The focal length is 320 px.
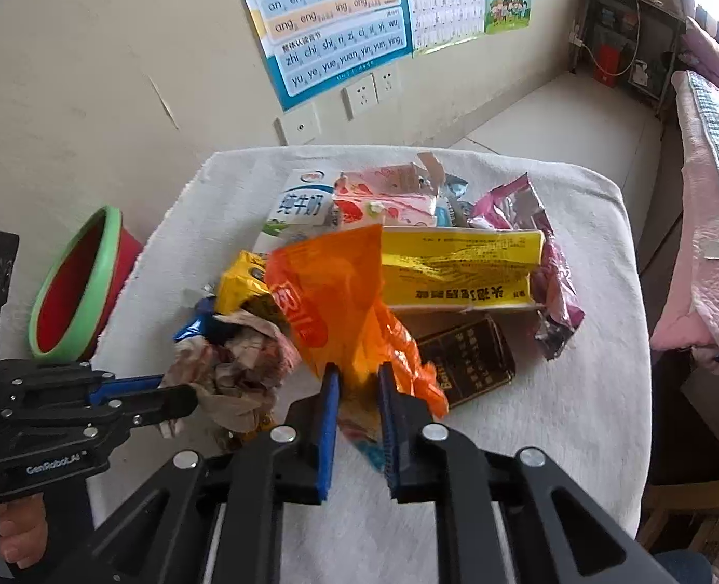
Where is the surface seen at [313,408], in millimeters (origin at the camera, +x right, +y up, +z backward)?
(-14, -36, -93)

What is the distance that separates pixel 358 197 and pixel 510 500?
0.658 ft

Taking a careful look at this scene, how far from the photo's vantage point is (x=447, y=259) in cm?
19.6

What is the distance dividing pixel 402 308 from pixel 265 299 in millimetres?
89

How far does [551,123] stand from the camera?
103.2cm

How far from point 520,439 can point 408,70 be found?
83.5cm

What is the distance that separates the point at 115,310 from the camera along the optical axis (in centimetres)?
28.8

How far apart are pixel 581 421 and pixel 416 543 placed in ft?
0.47

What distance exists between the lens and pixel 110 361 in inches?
10.15

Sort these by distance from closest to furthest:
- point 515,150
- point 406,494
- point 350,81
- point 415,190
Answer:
point 406,494
point 415,190
point 350,81
point 515,150

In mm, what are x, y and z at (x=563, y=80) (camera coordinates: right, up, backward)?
(1165, 1208, -1238)

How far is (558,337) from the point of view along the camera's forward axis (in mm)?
175

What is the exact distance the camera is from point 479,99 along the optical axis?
3.135 ft

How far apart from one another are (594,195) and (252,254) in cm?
34.4

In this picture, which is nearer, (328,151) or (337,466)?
(337,466)

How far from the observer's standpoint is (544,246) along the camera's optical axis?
0.686 feet

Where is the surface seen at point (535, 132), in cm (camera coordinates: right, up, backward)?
(69.3, 62.7, -100.4)

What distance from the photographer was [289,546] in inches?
6.51

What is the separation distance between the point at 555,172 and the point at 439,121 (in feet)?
2.42

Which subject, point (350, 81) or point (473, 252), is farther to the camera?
point (350, 81)

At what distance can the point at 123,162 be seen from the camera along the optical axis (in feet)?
1.26

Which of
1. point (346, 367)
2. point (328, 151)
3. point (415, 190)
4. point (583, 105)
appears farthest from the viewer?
point (583, 105)
